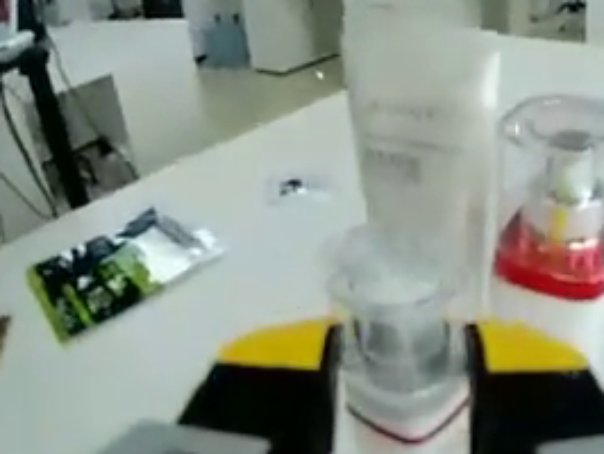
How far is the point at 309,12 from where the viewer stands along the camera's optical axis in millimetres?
3744

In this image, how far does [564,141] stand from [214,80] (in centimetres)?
424.6

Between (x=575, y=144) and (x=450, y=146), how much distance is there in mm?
41

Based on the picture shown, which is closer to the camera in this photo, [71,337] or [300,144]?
[71,337]

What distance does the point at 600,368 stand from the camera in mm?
215

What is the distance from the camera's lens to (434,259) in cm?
10.6

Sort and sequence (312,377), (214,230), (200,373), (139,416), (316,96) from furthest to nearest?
1. (316,96)
2. (214,230)
3. (200,373)
4. (139,416)
5. (312,377)

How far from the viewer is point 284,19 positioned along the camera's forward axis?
12.138 ft

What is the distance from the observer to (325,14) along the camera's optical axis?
12.518 feet

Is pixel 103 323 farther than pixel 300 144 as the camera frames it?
No

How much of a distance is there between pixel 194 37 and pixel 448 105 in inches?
190.19

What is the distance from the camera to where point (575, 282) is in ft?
0.38

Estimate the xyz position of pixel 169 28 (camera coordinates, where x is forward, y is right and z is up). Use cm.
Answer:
(191.2, -61.4, 82.8)

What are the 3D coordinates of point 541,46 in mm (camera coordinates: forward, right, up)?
(770, 450, 332)

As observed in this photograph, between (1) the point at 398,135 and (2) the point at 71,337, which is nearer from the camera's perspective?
(1) the point at 398,135

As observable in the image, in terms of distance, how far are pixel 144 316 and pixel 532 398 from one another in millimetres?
299

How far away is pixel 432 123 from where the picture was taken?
0.14m

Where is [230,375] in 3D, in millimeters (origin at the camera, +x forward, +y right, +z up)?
(90, -15, -30)

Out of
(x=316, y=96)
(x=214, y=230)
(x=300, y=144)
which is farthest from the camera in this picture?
(x=316, y=96)

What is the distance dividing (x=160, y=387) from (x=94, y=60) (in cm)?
188.8

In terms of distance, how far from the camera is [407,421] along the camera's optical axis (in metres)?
0.10

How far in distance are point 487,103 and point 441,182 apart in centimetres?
3.0

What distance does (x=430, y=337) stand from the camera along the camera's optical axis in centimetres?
10.3
